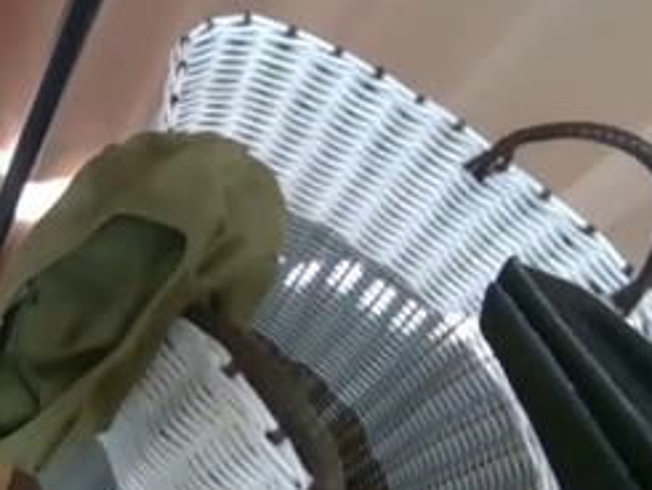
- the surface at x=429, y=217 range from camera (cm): 76.7
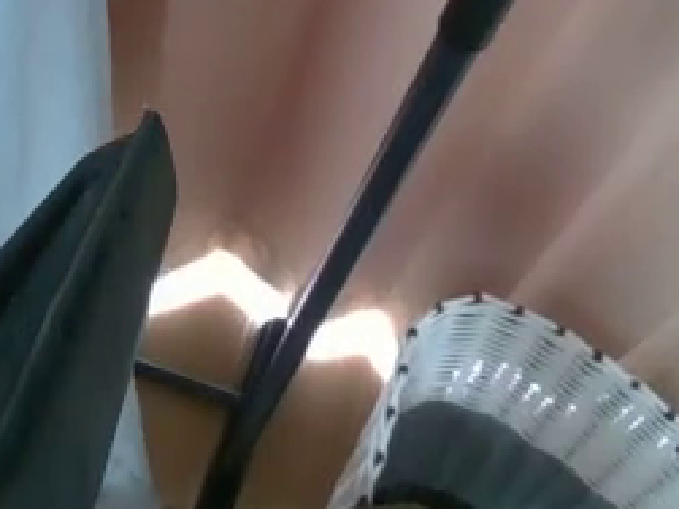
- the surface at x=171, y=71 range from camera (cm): 84.0
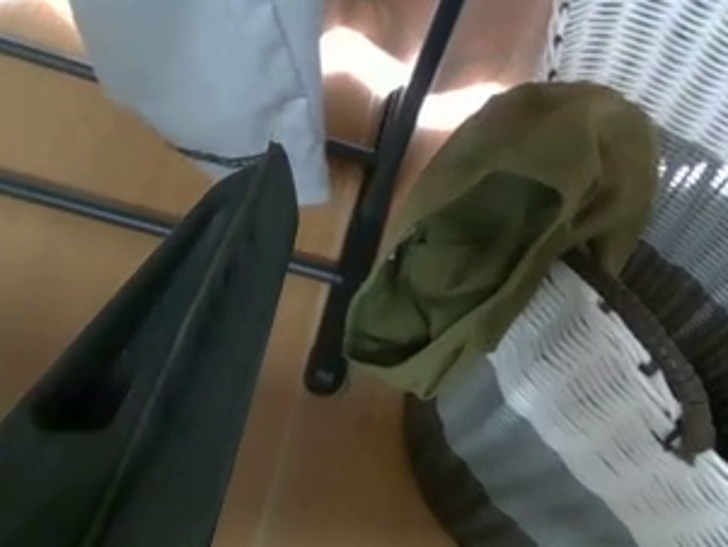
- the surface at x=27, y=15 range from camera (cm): 94.9
